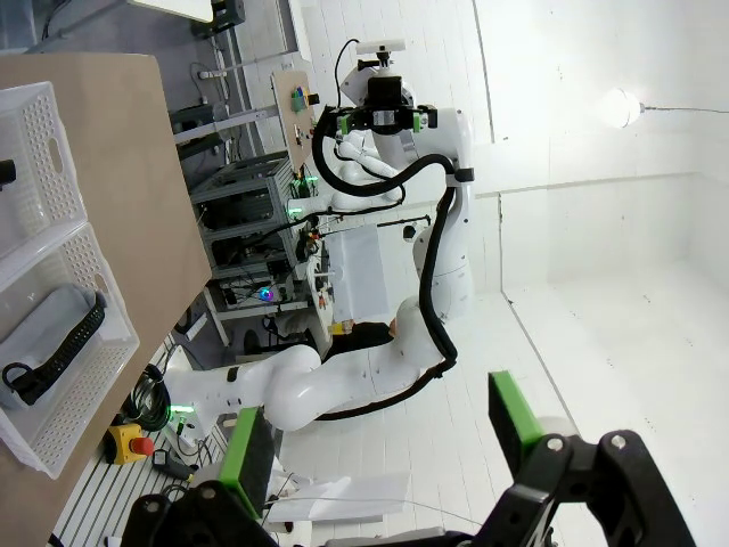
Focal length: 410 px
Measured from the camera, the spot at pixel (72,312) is 503 mm away.
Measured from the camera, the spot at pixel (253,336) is 2923 mm away.
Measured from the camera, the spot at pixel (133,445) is 654 mm away.
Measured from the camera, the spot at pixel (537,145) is 3404 mm away.
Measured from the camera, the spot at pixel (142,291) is 722 mm away.
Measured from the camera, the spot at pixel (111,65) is 636 mm away.
